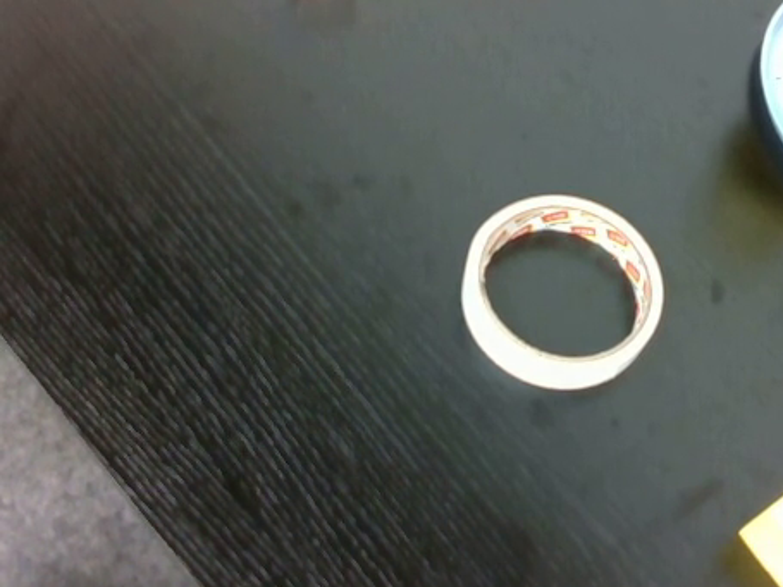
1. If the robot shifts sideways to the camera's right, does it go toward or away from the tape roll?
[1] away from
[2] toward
2
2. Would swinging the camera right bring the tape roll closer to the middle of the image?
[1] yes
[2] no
1
